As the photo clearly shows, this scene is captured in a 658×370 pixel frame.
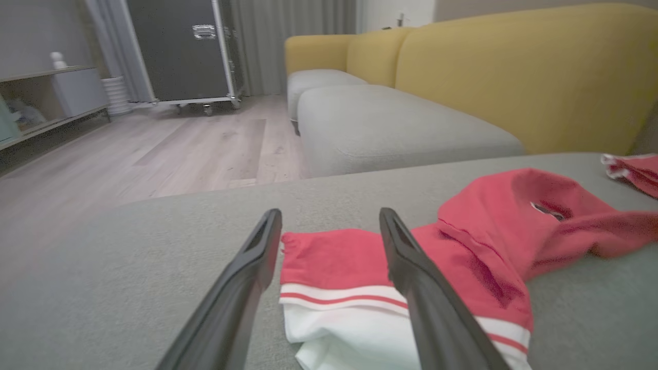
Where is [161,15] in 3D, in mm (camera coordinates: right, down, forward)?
(-1321, -1434, 1898)

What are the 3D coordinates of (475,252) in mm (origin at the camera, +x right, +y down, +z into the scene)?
(106, 40, 181)

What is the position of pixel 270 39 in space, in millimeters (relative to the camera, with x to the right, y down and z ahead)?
(-728, -1935, 3039)

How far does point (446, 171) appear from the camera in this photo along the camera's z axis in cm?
42.4

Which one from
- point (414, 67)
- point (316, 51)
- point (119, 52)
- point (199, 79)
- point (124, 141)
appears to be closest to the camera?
point (414, 67)

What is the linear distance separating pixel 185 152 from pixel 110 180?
0.429 m

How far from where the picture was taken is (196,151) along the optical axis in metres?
1.569

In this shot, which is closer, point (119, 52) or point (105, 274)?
point (105, 274)

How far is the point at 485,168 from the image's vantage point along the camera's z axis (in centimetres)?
43.1

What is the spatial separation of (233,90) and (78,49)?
1633 millimetres

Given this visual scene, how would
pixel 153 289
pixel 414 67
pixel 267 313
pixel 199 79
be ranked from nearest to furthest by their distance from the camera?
pixel 267 313 → pixel 153 289 → pixel 414 67 → pixel 199 79

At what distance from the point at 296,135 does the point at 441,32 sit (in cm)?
106.7

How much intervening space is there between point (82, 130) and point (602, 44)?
10.405 ft

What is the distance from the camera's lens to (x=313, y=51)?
8.096 ft

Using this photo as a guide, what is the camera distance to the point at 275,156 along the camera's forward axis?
148.0 centimetres

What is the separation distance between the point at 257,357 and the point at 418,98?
1.187m

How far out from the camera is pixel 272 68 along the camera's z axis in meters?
3.194

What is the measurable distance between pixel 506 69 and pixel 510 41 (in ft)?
0.265

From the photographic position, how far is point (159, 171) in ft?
4.383

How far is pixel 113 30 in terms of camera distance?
8.954 feet

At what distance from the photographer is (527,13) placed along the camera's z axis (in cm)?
74.9

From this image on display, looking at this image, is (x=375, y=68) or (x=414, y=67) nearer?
(x=414, y=67)
